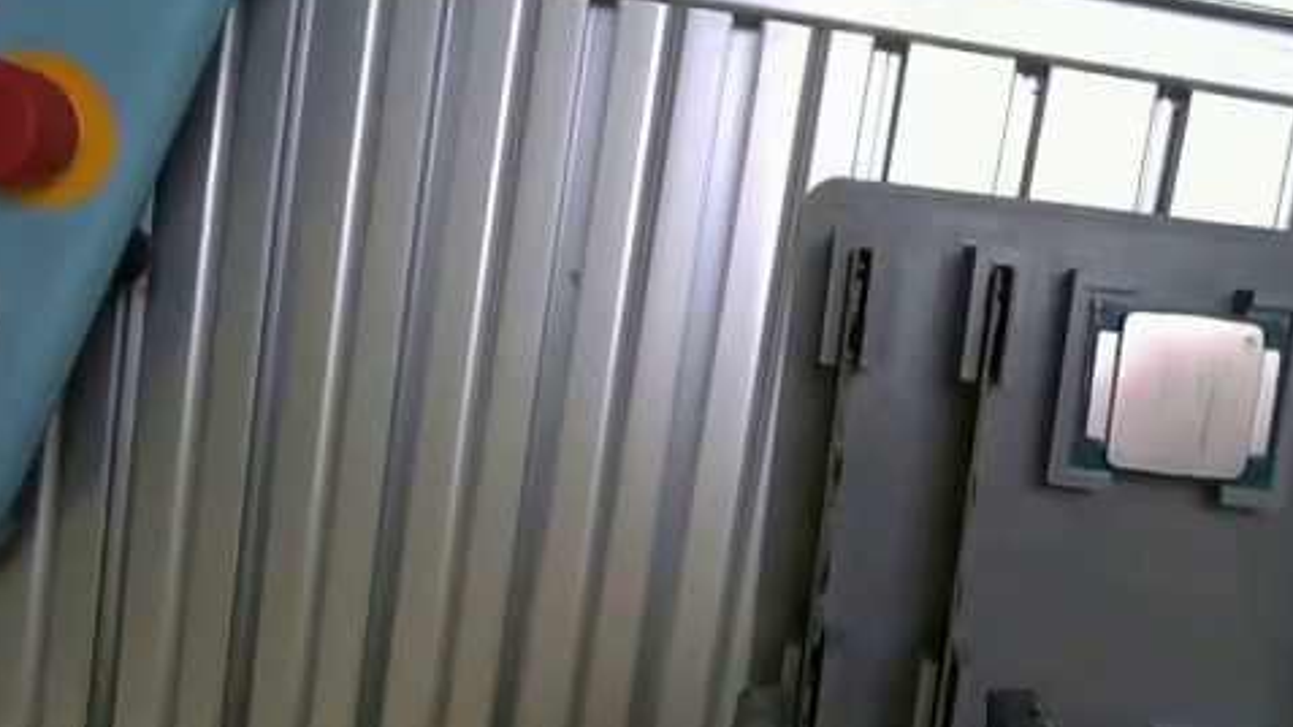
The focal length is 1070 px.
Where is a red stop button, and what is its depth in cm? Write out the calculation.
Position in the image: (4, 115)
Endpoints: (8, 61), (8, 185)
Size in pixels = 185 - 61 = 124 px
True size ~ 2.8 cm
Distance from the camera = focal length * true size / size in pixels = 1070 * 2.8 / 124 = 24.2 cm
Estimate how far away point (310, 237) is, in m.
0.301
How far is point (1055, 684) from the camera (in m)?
0.301
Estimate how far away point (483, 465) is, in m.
0.307
